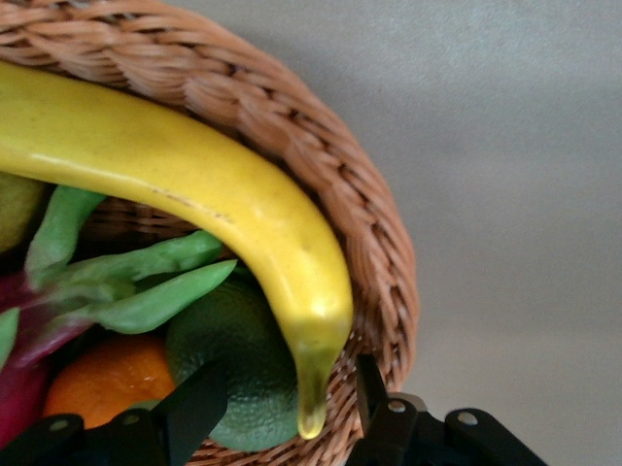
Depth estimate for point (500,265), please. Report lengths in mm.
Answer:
I'd say 218 millimeters.
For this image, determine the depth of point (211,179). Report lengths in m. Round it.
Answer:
The camera is 0.14 meters from point (211,179).
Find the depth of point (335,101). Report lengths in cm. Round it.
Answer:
Depth: 18 centimeters.
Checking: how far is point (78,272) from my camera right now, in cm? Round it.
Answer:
15 centimeters.
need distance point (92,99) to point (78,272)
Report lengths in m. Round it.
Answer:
About 0.07 meters.
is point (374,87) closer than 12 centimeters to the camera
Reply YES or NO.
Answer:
NO
